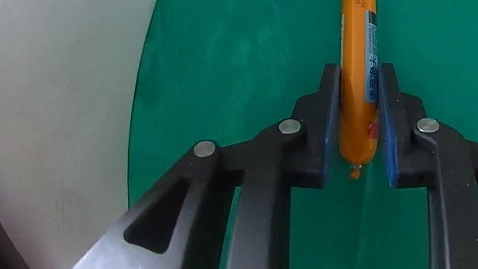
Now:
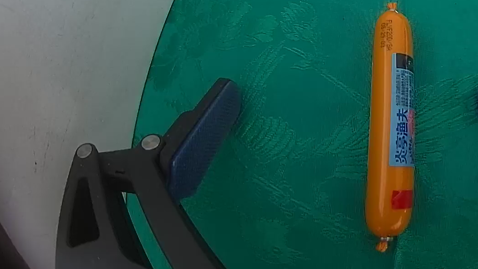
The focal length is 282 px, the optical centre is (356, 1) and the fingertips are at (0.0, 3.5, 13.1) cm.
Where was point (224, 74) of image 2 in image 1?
[205, 98]
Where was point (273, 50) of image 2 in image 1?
[250, 76]
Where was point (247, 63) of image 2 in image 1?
[226, 87]
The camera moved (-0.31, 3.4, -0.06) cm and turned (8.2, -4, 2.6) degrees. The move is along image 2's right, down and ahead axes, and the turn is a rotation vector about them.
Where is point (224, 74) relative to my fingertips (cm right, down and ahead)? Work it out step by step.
Match in image 1: (205, 98)
Lens distortion: too large to triangulate
Estimated depth ~ 11.7 cm
Right of the camera ~ -6.1 cm
Down from the camera ~ 3.4 cm
Offset = (right, down, depth) - fingertips = (-6.1, 3.4, 11.7) - (0.0, 3.5, 13.1) = (-6.1, -0.1, -1.4) cm
Between the fingers? no
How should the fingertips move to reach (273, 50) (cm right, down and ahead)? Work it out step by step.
Match in image 1: (250, 76)
Lens distortion: large, but it has little effect on this depth
With the camera's turn undone = (250, 76) rotated by (-8.2, 4, -2.6) degrees = (272, 123)
Shift in y = 123 - 50 = 73 px
Pixels from centre = 123 - 1 = 122 px
Depth = (focal length * move down - pixels from centre * move ahead) / shift = (282 * 3.4 - 122 * (-0.06)) / 73 = (958.8 - (-7.32)) / 73 = 966.12 / 73 = 13.2 cm
Right of the camera ~ -4.1 cm
Down from the camera ~ 2.4 cm
Offset = (right, down, depth) - fingertips = (-4.1, 2.4, 13.2) - (0.0, 3.5, 13.1) = (-4.1, -1.1, 0.1) cm
Between the fingers? maybe
